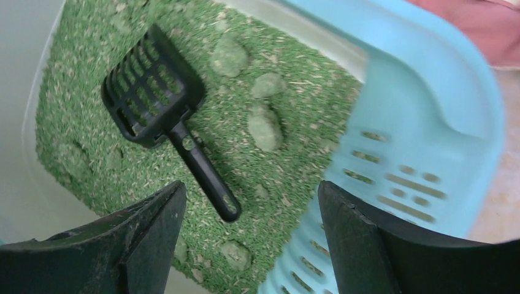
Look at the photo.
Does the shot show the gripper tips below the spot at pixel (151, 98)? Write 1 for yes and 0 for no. 1.
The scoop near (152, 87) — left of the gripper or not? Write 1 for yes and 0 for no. 1
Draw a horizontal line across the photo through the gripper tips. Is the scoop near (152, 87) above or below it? The scoop near (152, 87) appears above the gripper tips in the photo.
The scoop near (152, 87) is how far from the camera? Its depth is about 26.0 cm.
